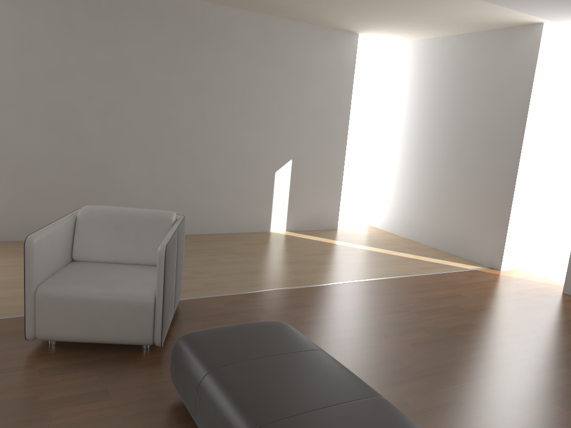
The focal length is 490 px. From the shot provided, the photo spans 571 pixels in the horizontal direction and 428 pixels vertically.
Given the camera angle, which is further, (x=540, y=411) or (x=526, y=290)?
(x=526, y=290)

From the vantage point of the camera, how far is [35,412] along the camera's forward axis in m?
2.24

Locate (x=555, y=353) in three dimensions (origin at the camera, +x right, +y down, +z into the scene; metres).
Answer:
(1.85, 0.95, 3.39)

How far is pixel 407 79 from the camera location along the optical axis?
6600 mm

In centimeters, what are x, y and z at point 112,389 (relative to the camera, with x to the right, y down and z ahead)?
(-86, 88, 247)

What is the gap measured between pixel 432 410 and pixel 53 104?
432 cm

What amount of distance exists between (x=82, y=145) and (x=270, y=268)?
2289 mm

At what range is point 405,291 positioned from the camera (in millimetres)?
4425

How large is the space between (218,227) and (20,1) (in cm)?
302

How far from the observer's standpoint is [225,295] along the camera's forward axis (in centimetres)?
392

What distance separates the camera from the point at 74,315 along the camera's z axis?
9.01 feet

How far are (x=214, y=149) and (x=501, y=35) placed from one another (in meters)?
3.40

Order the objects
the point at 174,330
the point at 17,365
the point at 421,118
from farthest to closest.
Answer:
1. the point at 421,118
2. the point at 174,330
3. the point at 17,365

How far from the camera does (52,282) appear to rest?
2796 millimetres

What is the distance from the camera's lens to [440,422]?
2.44 metres

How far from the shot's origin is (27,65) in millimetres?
4652

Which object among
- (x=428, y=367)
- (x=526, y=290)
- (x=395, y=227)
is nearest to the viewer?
(x=428, y=367)

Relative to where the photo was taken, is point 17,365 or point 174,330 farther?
point 174,330

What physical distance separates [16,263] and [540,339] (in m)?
4.24

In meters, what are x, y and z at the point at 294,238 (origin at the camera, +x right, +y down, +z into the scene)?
(0.11, 0.30, 6.05)

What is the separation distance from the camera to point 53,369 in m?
2.61

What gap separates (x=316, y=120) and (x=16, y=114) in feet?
11.1

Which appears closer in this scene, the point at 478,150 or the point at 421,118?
the point at 478,150
